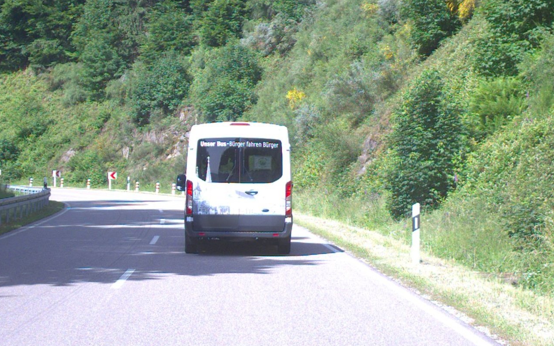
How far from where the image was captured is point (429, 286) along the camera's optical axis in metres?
20.2

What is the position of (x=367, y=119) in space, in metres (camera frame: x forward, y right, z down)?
(66.27, 4.03, -2.38)

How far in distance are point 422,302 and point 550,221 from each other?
996cm

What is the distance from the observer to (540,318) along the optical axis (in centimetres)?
1549

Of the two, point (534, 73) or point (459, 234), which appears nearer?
point (459, 234)

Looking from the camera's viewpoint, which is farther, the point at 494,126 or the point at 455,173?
the point at 494,126

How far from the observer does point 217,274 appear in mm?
22242

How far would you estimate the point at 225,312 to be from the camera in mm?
16368

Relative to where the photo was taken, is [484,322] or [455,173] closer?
[484,322]

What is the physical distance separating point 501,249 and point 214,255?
521 cm

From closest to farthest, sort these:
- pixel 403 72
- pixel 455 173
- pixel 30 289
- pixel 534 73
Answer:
1. pixel 30 289
2. pixel 455 173
3. pixel 534 73
4. pixel 403 72

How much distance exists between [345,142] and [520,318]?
46.6 m

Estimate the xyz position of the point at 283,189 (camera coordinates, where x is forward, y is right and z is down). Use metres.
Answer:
(26.60, 0.12, 0.28)

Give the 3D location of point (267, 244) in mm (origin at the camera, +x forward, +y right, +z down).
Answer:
(27598, -178, 1318)

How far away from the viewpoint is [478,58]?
183ft

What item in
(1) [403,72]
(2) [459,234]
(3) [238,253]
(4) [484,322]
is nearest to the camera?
(4) [484,322]

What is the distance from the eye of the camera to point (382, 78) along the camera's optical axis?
65830 millimetres

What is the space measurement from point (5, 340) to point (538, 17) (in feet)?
119

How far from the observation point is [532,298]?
18368mm

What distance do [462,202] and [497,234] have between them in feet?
21.4

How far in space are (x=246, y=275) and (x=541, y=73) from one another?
2007cm

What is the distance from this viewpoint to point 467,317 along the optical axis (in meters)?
16.1

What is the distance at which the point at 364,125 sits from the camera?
6671 centimetres
